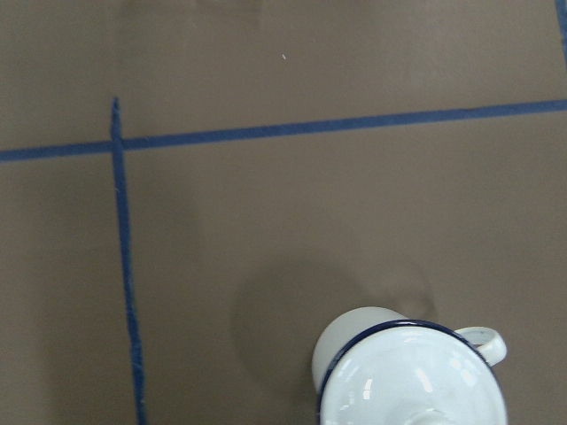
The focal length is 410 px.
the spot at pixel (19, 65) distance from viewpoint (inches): 14
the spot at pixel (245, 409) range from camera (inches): 13
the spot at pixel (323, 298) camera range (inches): 13
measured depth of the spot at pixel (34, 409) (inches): 13
